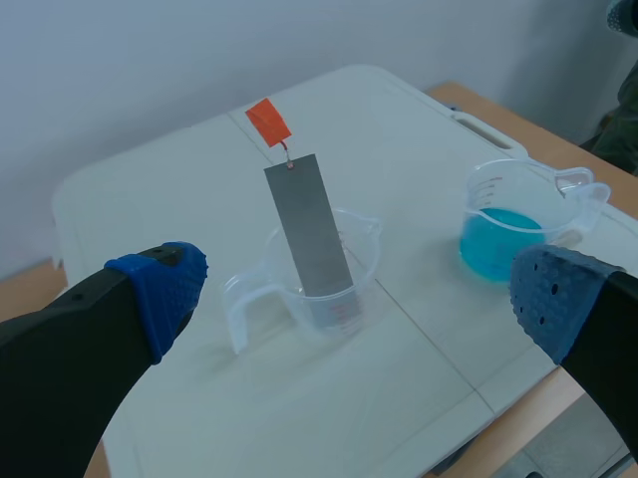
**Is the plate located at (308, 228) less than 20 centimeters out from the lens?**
no

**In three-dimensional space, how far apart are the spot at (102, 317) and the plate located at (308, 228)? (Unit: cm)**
about 26.0 centimeters

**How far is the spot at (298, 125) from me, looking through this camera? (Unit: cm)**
about 57.4 centimeters

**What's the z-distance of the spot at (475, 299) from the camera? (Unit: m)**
about 0.368 meters

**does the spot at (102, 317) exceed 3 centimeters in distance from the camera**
yes

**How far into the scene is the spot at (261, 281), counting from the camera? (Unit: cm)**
about 33.4 centimeters

